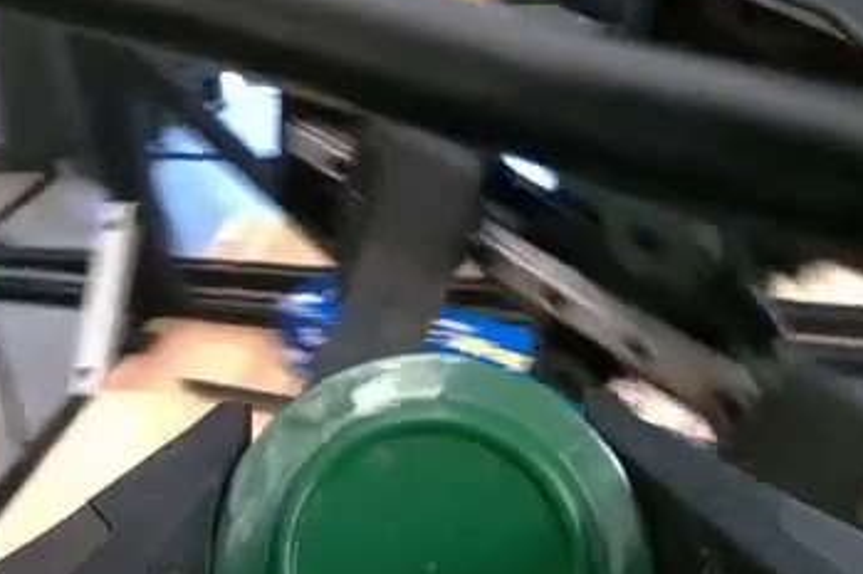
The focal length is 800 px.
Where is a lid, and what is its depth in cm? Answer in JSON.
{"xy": [426, 548], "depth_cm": 7.9}
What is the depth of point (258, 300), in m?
0.674
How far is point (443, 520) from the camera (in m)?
0.079
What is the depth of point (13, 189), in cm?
291.7
